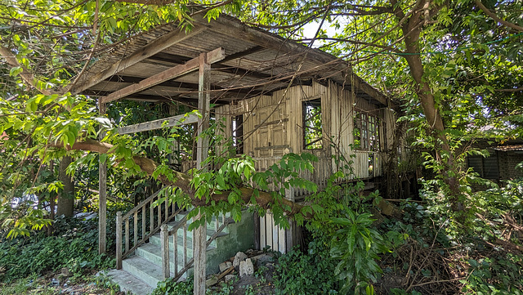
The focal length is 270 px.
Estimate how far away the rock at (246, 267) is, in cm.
452.0
